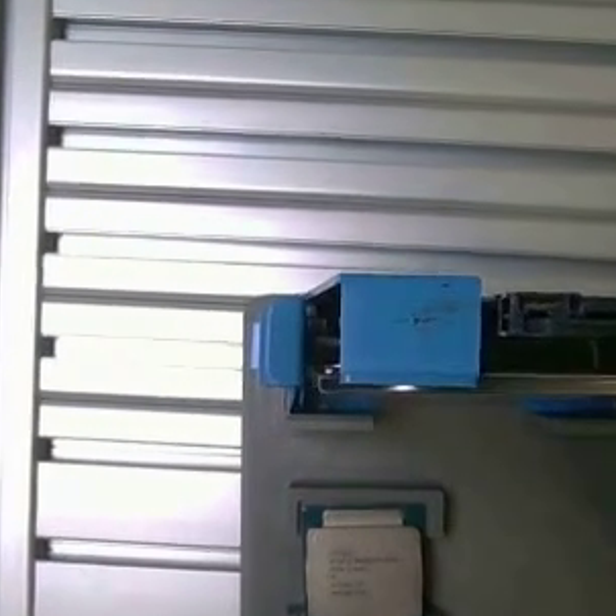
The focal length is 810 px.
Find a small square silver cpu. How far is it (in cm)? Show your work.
Pixel: (360, 568)
Edge pixels: (306, 582), (423, 582)
Size in the image = 423 - 306 = 117 px
Physical size ~ 4.2 cm
Distance = focal length * physical size / size in the image = 810 * 4.2 / 117 = 29.1 cm
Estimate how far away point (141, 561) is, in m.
0.317
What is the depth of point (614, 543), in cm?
30.2
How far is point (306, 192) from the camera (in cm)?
30.6
